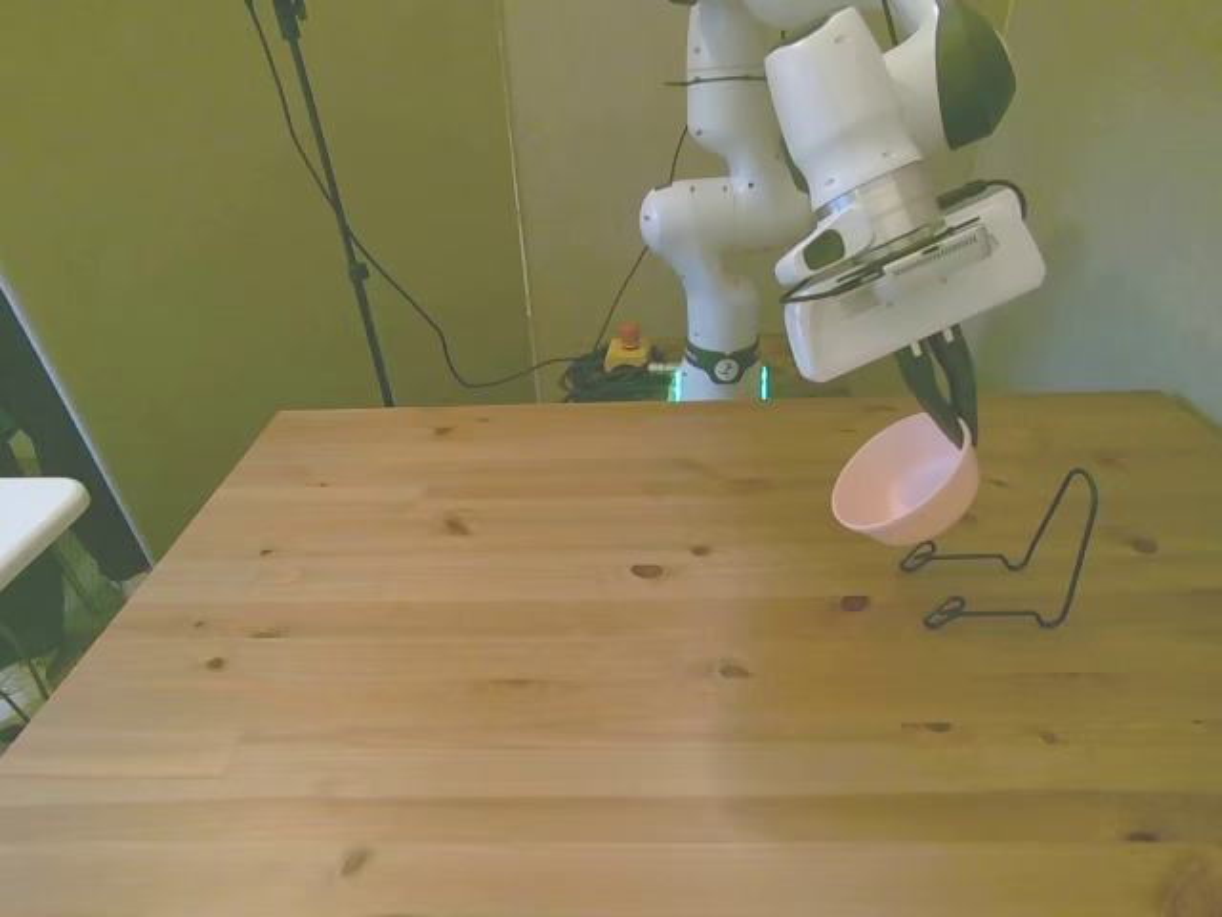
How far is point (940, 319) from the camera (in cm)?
58.2
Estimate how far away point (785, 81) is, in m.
0.56
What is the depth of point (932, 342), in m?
0.59
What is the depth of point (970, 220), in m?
0.57
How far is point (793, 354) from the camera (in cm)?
60.6
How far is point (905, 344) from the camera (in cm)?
59.3
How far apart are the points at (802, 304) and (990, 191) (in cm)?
17.0
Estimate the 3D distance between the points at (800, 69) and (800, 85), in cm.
1.0
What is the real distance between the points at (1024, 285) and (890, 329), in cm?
10.5
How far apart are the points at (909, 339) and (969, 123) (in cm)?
18.0
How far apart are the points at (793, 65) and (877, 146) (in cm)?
8.4
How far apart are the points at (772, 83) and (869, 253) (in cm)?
14.8
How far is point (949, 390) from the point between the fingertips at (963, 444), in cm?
4.7
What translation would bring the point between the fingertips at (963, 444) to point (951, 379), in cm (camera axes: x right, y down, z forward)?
-1.8, -5.1, -1.8
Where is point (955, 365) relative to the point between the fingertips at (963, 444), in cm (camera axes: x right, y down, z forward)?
-1.5, -6.1, -2.0
